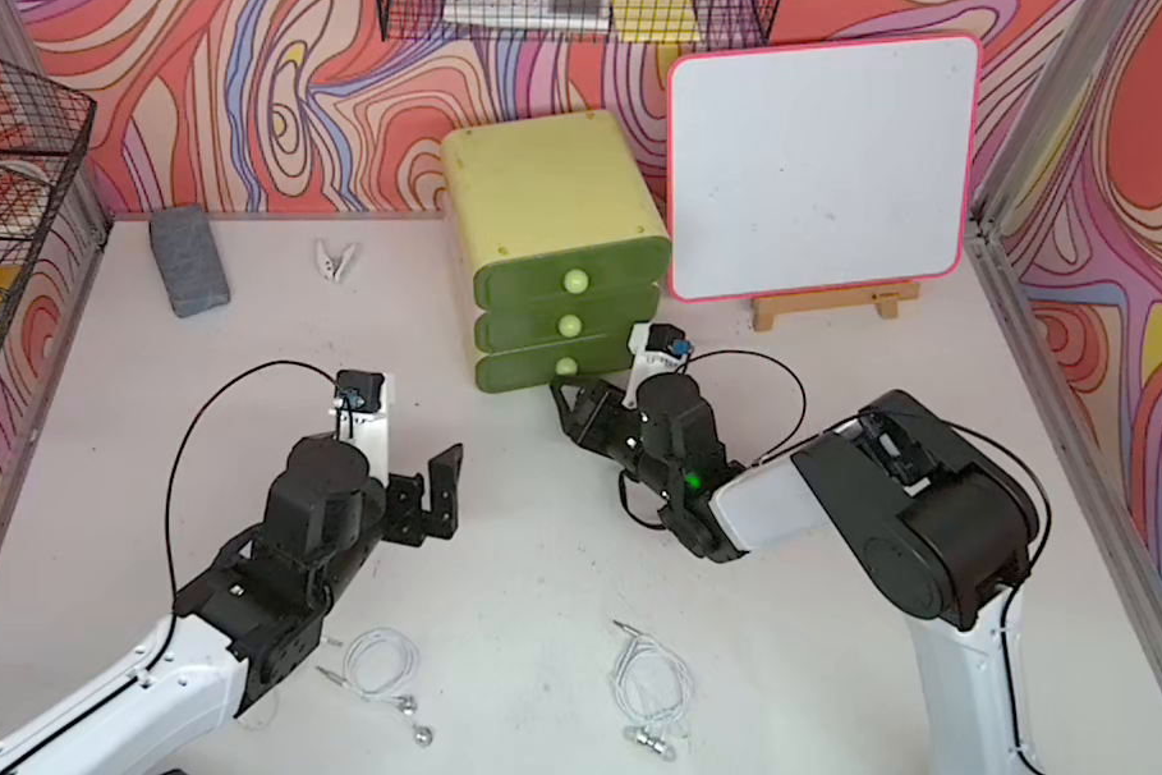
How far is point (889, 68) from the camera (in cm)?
100.8
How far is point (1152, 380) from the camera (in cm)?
96.7
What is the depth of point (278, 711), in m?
0.845
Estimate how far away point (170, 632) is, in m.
0.572
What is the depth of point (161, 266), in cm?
114.0
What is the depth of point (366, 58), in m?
1.088
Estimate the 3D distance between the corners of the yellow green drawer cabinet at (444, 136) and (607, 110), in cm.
17.4
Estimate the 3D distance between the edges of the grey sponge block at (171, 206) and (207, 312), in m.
0.169
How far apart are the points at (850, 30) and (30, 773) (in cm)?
101.7
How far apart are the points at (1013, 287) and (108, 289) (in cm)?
116.0
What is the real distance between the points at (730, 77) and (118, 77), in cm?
69.8
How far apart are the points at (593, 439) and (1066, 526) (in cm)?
50.5
